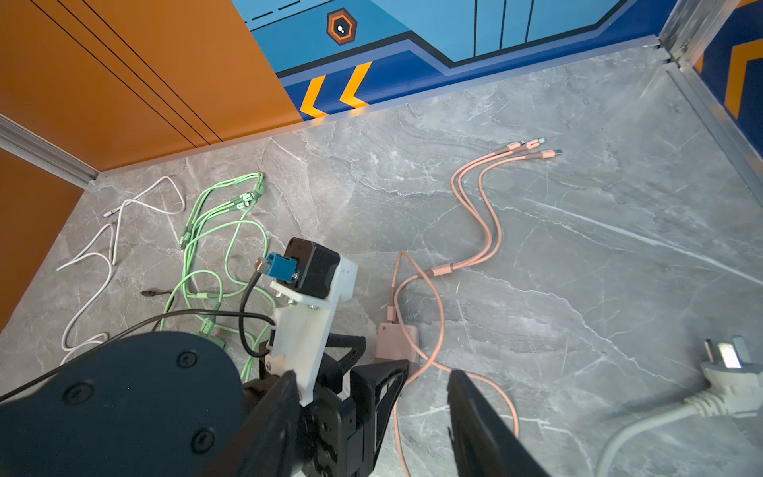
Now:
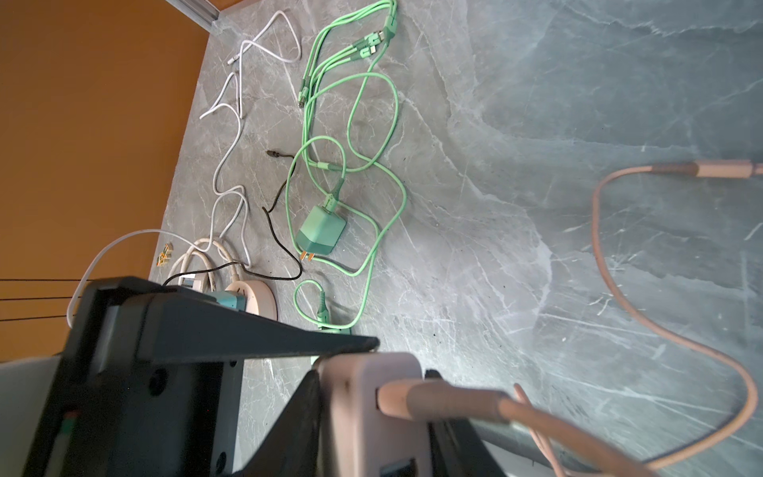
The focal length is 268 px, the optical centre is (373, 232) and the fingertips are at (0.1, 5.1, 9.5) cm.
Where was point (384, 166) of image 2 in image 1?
[258, 287]
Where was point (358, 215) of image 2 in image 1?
[237, 333]
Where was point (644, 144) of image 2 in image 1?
[407, 250]
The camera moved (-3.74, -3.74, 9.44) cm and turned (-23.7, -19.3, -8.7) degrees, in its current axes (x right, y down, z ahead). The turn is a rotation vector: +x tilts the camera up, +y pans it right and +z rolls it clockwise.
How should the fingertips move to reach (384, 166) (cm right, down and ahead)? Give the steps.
Match in image 1: (258, 287)
Lens distortion: small
Corrected for the turn = (258, 287) rotated by (23.7, 19.3, 8.7) degrees = (357, 164)
Disparity in x = 357 - 384 = -27 px
Pixels from centre = 357 - 373 = -16 px
Depth = (focal length * move right - pixels from centre * move ahead) / disparity = (268 * (-3.74) - (-16) * 9.44) / (-27) = (-1002.32 - (-151.04)) / (-27) = -851.28 / (-27) = 31.5 cm
Right of the camera ~ 1.3 cm
Down from the camera ~ -7.3 cm
From the fingertips = (right, down, depth) - fingertips = (1.3, -7.3, 31.5) - (0.1, 5.1, 9.5) = (1.2, -12.4, 22.0) cm
Between the fingers? no
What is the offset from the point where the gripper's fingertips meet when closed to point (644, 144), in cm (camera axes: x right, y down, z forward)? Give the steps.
Match in image 1: (407, 250)
Lens distortion: small
Corrected for the turn = (407, 250) rotated by (23.7, 19.3, 8.7) degrees = (519, 144)
Disparity in x = 519 - 644 = -125 px
Pixels from centre = 519 - 373 = 146 px
Depth = (focal length * move right - pixels from centre * move ahead) / disparity = (268 * (-3.74) - 146 * 9.44) / (-125) = (-1002.32 - 1378.24) / (-125) = -2380.56 / (-125) = 19.0 cm
Right of the camera ~ 19.4 cm
Down from the camera ~ -5.8 cm
From the fingertips = (right, down, depth) - fingertips = (19.4, -5.8, 19.0) - (0.1, 5.1, 9.5) = (19.3, -10.9, 9.5) cm
Between the fingers? no
